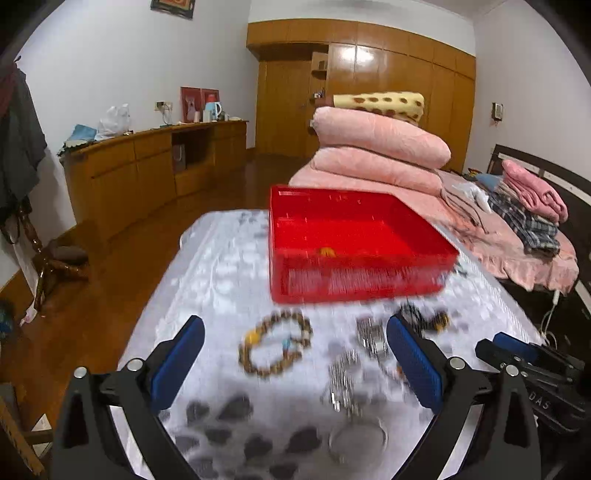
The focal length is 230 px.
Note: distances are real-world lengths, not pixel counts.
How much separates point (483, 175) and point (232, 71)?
344.1 cm

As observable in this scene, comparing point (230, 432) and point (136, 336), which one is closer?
point (230, 432)

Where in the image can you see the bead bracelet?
[275, 345]

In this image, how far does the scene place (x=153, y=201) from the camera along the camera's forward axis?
1426 mm

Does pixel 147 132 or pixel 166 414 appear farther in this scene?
pixel 147 132

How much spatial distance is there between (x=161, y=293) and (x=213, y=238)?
141 millimetres

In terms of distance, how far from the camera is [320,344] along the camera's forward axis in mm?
210

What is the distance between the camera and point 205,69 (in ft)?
6.324

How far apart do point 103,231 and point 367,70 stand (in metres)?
3.549

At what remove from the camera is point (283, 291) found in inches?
9.43

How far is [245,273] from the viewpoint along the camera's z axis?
29.2cm

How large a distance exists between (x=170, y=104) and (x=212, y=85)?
811 mm

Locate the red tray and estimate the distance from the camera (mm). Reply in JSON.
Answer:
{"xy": [355, 273], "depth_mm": 234}

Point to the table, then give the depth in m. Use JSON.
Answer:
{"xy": [222, 266], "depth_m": 0.300}

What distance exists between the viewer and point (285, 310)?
0.241 m

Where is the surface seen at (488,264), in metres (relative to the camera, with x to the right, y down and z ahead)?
(0.853, 0.057, 0.735)

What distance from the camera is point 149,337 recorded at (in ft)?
0.614

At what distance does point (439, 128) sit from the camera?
97.91 inches

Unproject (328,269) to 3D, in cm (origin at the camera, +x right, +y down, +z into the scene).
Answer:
(3.3, 1.8, 22.7)

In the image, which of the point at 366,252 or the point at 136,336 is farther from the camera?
the point at 366,252
